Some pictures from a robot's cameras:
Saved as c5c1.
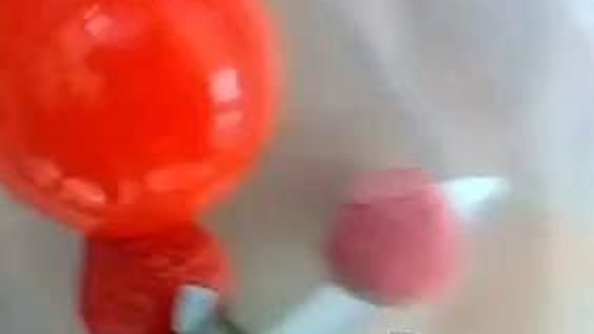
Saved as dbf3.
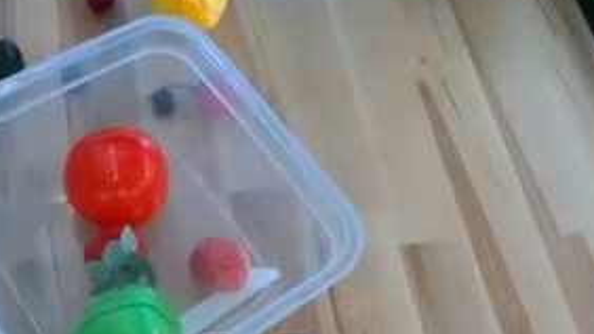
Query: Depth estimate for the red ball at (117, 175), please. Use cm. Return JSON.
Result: {"estimate_cm": 33.0}
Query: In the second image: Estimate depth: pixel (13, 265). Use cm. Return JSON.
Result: {"estimate_cm": 33.6}
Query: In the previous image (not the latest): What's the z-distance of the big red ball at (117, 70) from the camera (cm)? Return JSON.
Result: {"estimate_cm": 10.1}
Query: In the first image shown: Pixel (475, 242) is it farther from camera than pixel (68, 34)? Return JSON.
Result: {"estimate": true}
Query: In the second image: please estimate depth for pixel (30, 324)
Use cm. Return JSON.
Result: {"estimate_cm": 32.3}
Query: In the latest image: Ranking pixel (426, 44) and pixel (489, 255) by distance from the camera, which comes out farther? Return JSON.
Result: {"estimate": "pixel (426, 44)"}
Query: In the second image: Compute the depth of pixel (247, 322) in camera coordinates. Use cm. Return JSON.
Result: {"estimate_cm": 34.3}
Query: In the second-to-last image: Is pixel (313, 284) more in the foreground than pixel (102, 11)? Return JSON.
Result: {"estimate": false}
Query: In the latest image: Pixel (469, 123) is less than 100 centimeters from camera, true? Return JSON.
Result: {"estimate": true}
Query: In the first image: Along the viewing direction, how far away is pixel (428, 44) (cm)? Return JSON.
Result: {"estimate_cm": 16.0}
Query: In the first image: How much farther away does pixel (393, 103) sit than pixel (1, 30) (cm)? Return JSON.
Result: {"estimate_cm": 6.2}
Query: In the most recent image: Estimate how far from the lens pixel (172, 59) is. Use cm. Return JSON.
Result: {"estimate_cm": 42.8}
